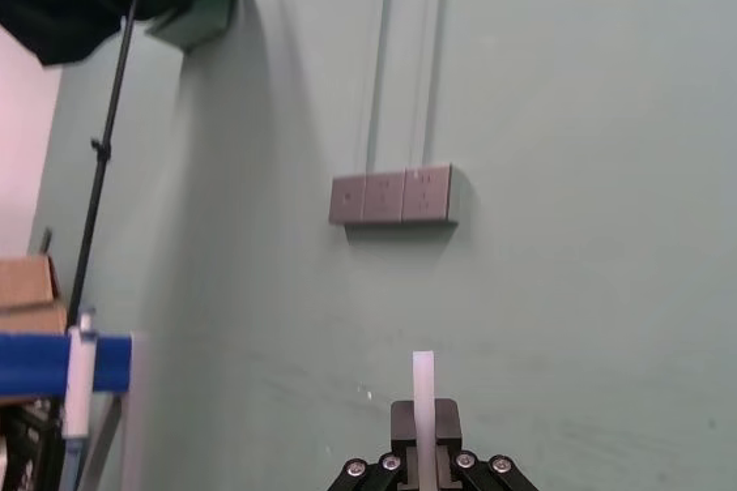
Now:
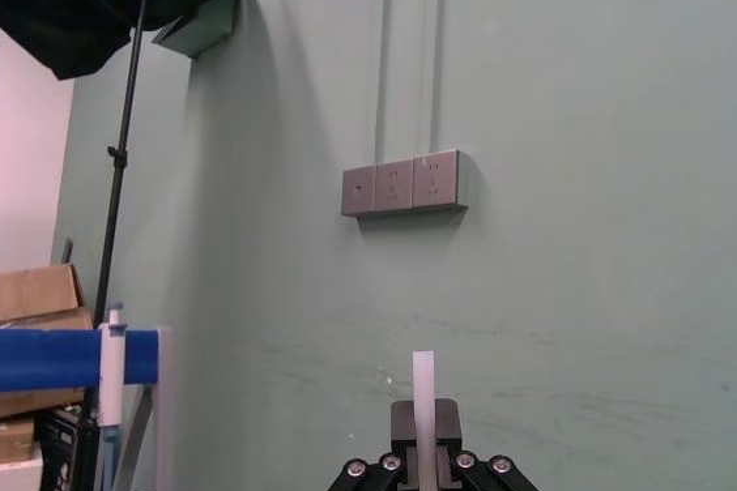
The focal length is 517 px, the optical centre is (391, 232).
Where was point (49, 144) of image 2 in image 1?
[32, 130]
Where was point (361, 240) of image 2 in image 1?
[348, 250]
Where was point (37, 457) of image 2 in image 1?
[1, 453]
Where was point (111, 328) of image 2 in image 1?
[82, 334]
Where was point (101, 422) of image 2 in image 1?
[66, 432]
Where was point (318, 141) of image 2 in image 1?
[308, 145]
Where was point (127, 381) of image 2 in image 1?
[96, 390]
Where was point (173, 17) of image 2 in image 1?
[166, 9]
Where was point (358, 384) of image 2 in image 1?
[338, 397]
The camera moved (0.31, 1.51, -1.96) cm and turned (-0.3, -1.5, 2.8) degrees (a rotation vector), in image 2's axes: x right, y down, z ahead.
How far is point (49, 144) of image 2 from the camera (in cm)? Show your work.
Match in image 1: (32, 130)
Lens distortion: small
Without the rotation = (32, 130) rotated by (0.3, 1.5, -2.8) degrees = (47, 146)
Disparity in x = 47 - 49 = -2 px, too small to triangulate
Estimated depth ≈ 231.8 cm
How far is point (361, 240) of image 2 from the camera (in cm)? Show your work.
Match in image 1: (348, 250)
Lens distortion: small
Without the rotation = (348, 250) rotated by (0.3, 1.5, -2.8) degrees = (362, 249)
Disparity in y = 249 - 240 = 9 px, too small to triangulate
Estimated depth ≈ 97.3 cm
